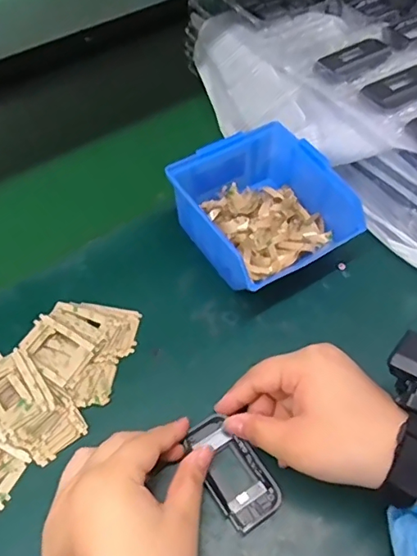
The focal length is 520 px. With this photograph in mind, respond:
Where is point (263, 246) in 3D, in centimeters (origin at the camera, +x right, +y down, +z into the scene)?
(4.6, -2.7, 44.0)

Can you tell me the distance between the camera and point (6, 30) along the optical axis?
1.058 metres

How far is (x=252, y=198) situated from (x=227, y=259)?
88 millimetres

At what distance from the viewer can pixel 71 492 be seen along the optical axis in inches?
11.74

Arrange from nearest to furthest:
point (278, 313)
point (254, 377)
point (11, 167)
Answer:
point (254, 377)
point (278, 313)
point (11, 167)

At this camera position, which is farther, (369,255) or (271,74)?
(271,74)

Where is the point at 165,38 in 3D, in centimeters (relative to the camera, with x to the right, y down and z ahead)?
(-5.5, -31.1, 68.5)

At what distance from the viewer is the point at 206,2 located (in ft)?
1.928

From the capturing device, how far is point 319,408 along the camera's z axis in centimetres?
32.0

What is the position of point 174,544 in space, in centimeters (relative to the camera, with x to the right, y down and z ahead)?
(-1.9, 14.6, 28.7)

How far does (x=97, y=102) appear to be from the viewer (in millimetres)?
744

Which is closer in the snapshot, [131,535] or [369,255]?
[131,535]

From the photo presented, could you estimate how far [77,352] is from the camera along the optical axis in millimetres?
407

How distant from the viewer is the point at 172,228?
48.8cm

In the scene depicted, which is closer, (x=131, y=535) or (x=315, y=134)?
(x=131, y=535)

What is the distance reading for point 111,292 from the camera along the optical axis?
450 millimetres

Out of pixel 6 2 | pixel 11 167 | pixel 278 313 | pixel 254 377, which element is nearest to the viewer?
pixel 254 377

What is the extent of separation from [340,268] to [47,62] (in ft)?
1.657

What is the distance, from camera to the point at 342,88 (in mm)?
473

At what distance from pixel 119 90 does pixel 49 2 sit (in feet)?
1.496

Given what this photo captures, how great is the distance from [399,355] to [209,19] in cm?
44.3

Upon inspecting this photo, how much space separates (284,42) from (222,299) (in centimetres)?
26.9

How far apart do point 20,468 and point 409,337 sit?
0.907ft
